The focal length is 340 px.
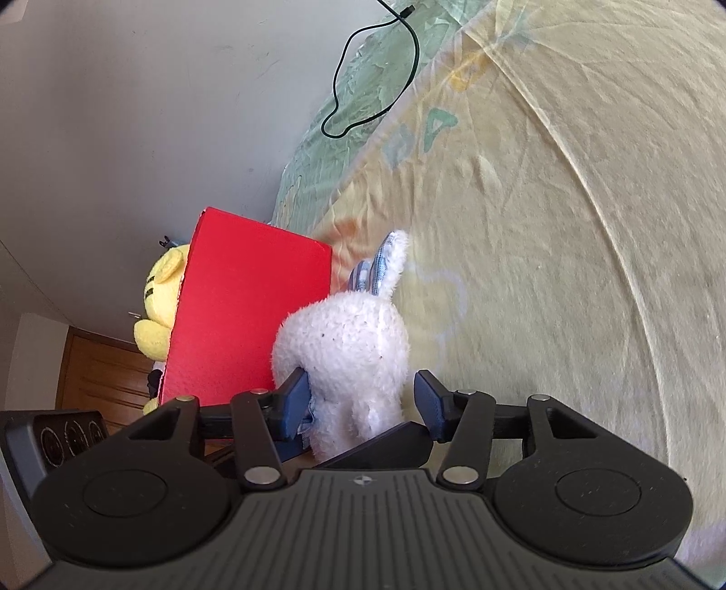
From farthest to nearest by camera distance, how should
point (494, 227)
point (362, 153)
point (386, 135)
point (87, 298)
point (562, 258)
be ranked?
point (87, 298) → point (362, 153) → point (386, 135) → point (494, 227) → point (562, 258)

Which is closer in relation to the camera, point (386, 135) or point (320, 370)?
point (320, 370)

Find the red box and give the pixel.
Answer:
(250, 318)

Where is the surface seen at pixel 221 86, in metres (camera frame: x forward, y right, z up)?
(0.514, -0.273, 0.395)

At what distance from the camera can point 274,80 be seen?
20.28 inches

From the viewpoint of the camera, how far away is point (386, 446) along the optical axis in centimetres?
10.4

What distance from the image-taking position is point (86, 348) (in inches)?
80.87

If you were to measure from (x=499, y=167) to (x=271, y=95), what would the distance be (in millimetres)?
560

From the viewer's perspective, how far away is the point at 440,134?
20.5cm

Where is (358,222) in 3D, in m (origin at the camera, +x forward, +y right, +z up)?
(0.285, -0.006, 0.061)

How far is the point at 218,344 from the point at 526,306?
0.677ft

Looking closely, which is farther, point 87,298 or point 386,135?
point 87,298

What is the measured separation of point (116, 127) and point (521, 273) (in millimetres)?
847

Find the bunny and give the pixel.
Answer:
[345,345]

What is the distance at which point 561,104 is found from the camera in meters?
0.119

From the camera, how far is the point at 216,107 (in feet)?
1.832

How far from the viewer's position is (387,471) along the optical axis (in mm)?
58

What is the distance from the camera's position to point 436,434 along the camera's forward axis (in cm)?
9.8

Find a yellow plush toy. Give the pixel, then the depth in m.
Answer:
[159,291], 0.235 m

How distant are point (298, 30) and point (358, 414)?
575 mm
